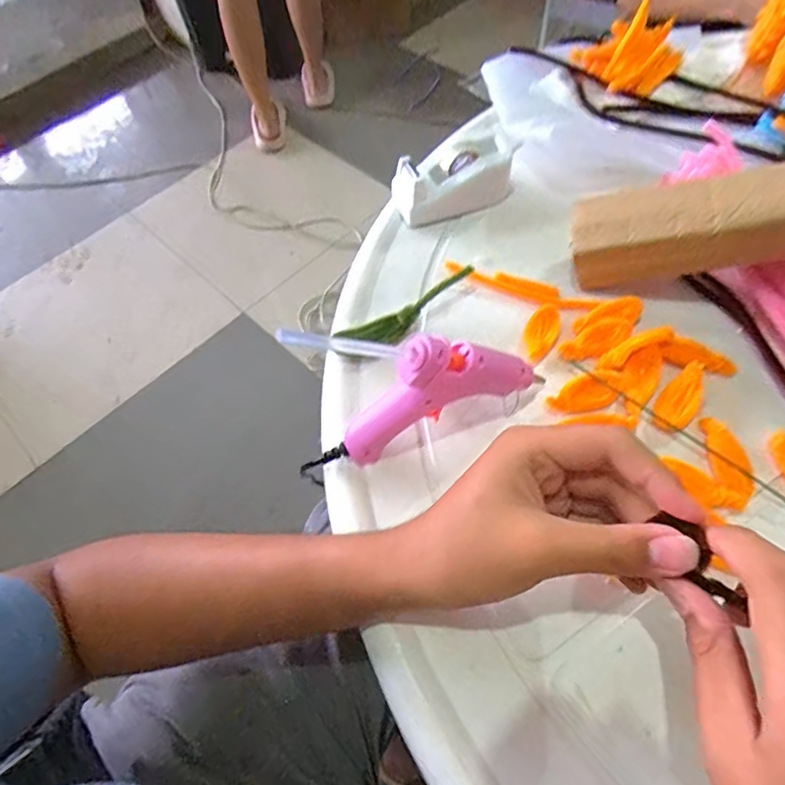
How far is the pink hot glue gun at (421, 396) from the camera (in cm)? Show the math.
Edges: (275, 335), (543, 382)
Real span ≈ 16.4 cm
Span in pixels = √((543 - 275)² + (382 - 335)²) = 272 px
Focal length ≈ 510 px
Depth = focal length · real span / span in pixels = 510 · 16.4 / 272 = 30.8 cm
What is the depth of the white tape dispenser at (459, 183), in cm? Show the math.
Edges: (391, 197), (510, 169)
Real span ≈ 10.8 cm
Span in pixels = √((510 - 391)² + (197 - 169)²) = 122 px
Depth = focal length · real span / span in pixels = 510 · 10.8 / 122 = 45.1 cm
